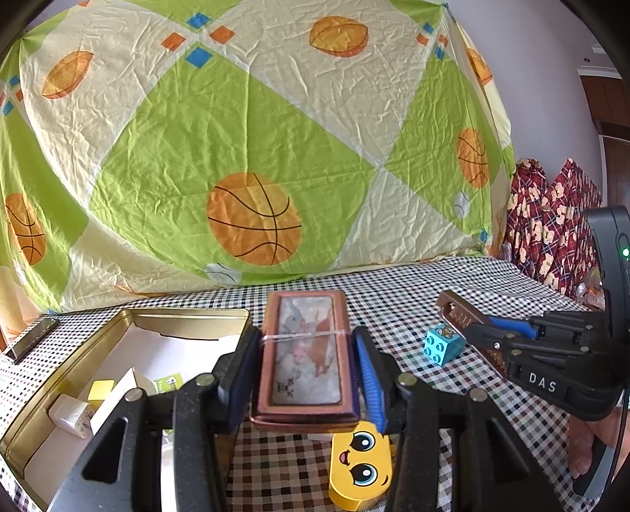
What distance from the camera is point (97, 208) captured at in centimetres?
30.0

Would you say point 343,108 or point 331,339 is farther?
point 343,108

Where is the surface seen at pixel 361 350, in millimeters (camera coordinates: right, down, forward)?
(20, 40, 98)

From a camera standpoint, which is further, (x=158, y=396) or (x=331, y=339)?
(x=331, y=339)

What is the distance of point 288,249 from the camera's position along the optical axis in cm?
42.0

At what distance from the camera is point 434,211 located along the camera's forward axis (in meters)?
0.500

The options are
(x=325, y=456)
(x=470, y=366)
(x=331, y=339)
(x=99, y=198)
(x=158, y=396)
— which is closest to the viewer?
(x=158, y=396)

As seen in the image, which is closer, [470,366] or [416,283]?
[470,366]

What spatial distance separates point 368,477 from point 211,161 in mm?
418

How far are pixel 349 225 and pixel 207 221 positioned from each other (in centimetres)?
24.7

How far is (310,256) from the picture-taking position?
1.441 feet

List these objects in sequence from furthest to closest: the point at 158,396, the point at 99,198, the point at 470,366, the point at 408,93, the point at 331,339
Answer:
the point at 408,93 → the point at 99,198 → the point at 470,366 → the point at 331,339 → the point at 158,396

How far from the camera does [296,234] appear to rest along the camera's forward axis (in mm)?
418

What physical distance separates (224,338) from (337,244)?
259mm

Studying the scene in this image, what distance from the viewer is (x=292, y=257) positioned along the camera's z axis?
1.403 ft

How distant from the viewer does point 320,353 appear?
0.098 meters

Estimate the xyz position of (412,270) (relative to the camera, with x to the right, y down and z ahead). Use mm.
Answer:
(201, 29, 482)

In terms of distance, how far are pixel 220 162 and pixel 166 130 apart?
11.0 centimetres

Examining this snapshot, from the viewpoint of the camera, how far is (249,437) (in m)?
0.154

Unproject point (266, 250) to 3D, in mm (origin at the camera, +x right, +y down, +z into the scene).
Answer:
(-81, -9, 408)

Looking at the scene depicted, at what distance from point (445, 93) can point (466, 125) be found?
10.1cm

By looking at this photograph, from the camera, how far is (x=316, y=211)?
1.379 feet

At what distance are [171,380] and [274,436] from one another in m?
0.103
